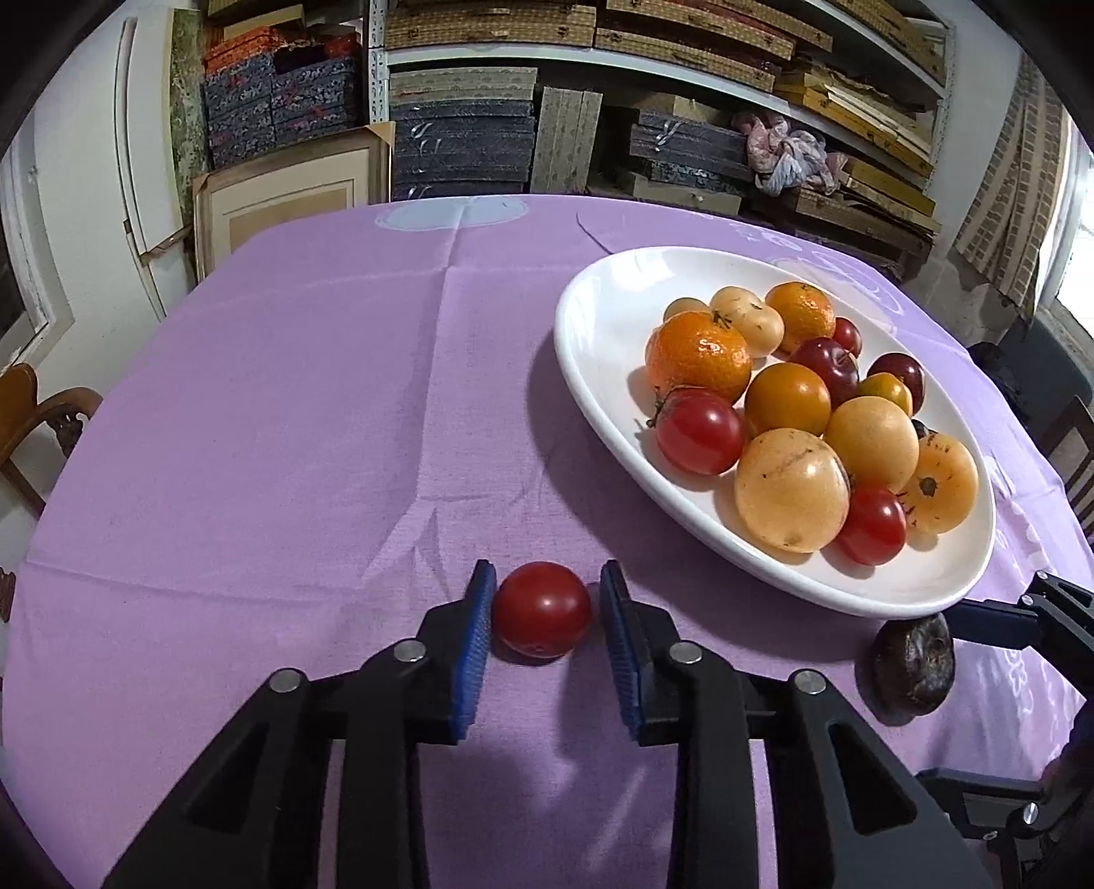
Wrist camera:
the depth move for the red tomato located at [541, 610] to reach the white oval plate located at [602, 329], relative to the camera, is farther
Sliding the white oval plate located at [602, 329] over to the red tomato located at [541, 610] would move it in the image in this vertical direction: down.
